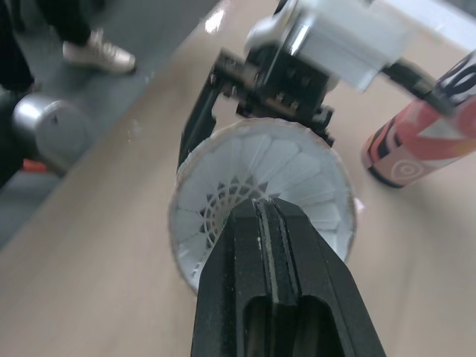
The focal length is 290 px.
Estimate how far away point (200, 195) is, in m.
0.112
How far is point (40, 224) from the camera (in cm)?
19.7
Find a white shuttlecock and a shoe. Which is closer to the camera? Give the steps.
White shuttlecock: pixel (255, 158), depth ≈ 11.8 cm
Shoe: pixel (101, 55), depth ≈ 103.2 cm
Compare the depths: 11.8 < 103.2
Answer: white shuttlecock
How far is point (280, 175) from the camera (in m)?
0.119
